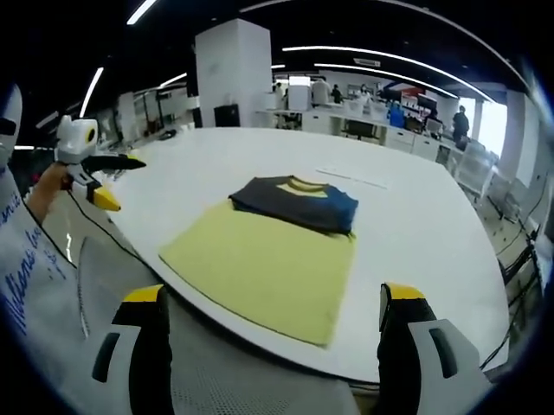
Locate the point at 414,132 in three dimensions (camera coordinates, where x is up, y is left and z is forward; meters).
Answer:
(0.953, -1.775, 1.665)

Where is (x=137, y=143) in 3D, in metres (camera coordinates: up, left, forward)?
(2.092, 4.386, 4.424)

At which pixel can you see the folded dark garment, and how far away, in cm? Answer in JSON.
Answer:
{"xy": [293, 204], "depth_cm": 47.0}

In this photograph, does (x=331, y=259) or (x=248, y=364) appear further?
(x=331, y=259)

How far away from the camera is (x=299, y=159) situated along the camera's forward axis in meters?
0.746

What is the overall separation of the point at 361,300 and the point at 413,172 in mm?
714

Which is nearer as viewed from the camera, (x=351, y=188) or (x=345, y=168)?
(x=351, y=188)

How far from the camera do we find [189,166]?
749 mm

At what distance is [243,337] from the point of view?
0.710ft

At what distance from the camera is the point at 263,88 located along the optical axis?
2820 mm

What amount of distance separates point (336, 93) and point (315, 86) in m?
2.490

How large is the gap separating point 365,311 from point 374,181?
484mm

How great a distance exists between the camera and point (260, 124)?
3.088m

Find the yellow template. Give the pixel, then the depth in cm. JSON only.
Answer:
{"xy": [260, 267], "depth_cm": 31.9}

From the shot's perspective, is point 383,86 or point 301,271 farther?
point 383,86

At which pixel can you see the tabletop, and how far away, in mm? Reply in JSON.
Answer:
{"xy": [415, 217], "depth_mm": 407}

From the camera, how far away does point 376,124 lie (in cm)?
188.8

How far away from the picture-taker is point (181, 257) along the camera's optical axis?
13.23 inches

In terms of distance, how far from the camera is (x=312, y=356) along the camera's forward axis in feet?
0.610

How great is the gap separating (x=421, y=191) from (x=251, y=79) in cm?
302.5
